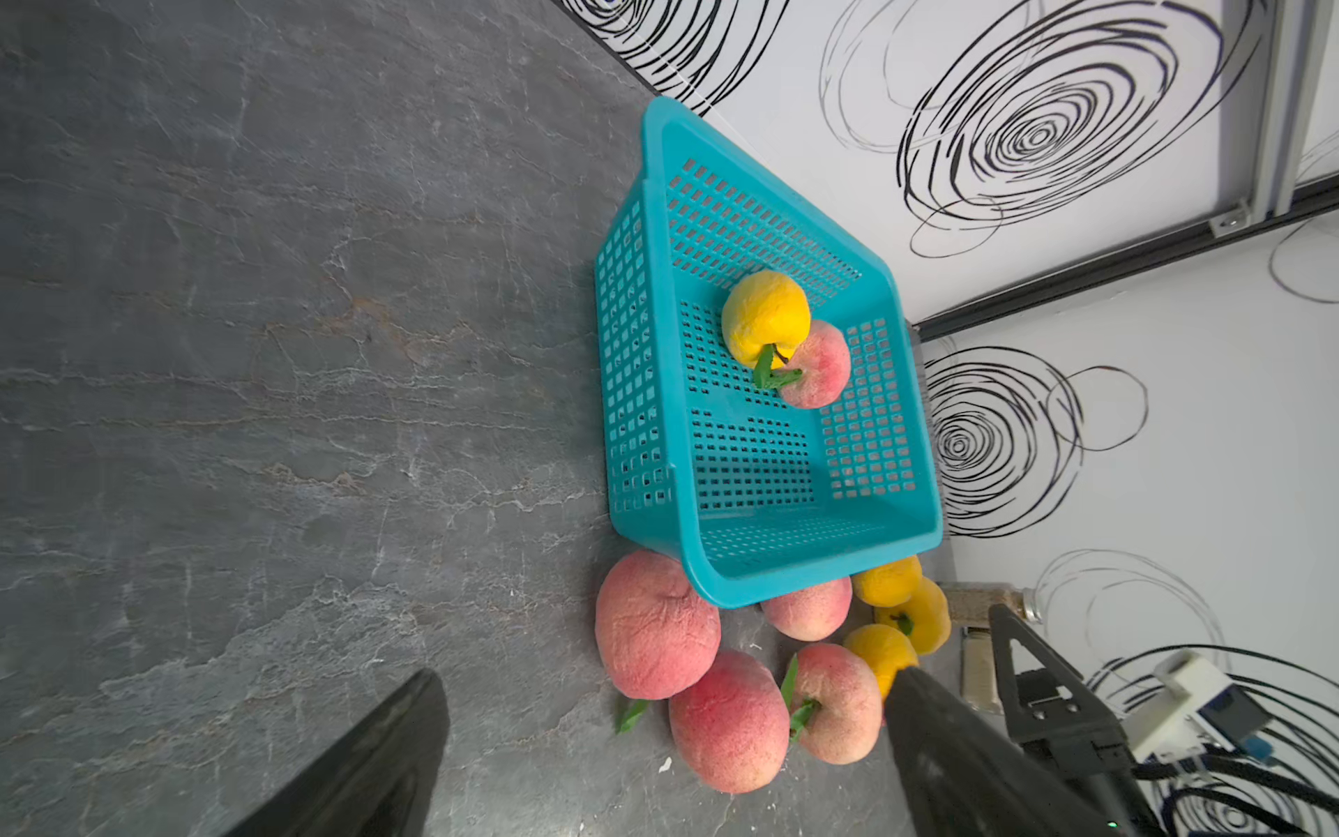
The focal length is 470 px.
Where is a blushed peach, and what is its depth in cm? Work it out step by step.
Location: (806, 614)
Edge pixels: (773, 626), (849, 602)
Size in the image = sqrt((849 - 773)^2 + (626 - 602)^2) = 80 px
Physical size ≈ 6.0 cm
Depth = focal length * physical size / size in the image = 470 * 6.0 / 80 = 35.2 cm
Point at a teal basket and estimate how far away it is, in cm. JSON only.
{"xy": [778, 495], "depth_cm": 44.4}
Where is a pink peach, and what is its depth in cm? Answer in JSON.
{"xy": [657, 629], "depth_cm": 24.6}
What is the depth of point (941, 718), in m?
0.078
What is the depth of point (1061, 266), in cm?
75.6
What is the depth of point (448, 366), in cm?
25.7
